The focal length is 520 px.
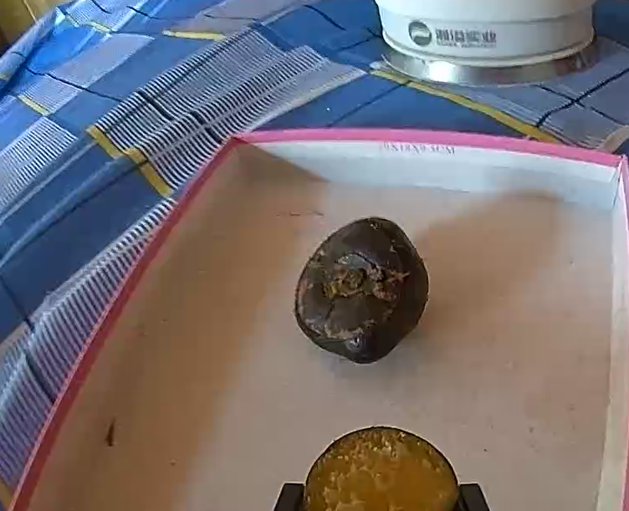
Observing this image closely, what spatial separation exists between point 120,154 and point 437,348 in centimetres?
26.9

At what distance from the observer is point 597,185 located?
0.621 feet

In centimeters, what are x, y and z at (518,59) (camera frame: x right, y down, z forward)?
(11.8, -12.5, 28.2)

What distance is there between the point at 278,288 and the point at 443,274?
6.7cm

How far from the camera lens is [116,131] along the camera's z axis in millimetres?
360

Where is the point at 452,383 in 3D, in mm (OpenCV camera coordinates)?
(46, 42, 164)

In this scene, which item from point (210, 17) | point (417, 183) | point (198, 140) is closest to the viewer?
point (417, 183)

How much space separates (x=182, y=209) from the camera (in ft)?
0.752

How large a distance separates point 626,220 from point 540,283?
4.2 centimetres

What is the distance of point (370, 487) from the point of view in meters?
0.098

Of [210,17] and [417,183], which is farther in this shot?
[210,17]

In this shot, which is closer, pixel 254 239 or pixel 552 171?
pixel 552 171

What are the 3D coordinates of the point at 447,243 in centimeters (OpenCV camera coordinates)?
(5.4, -0.6, 20.8)

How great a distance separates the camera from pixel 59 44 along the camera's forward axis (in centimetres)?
68.1

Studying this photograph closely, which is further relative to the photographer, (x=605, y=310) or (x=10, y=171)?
(x=10, y=171)

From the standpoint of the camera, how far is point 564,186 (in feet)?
0.655

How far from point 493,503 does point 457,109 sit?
21.7cm

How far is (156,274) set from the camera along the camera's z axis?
21.6 cm

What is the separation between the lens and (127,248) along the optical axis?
246 millimetres

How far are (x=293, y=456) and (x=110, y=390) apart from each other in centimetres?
8.3

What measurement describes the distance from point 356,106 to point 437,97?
0.158 feet

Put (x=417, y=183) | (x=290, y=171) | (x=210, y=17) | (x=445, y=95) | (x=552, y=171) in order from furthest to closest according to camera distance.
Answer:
(x=210, y=17) → (x=445, y=95) → (x=290, y=171) → (x=417, y=183) → (x=552, y=171)

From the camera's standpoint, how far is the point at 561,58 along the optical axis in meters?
0.283
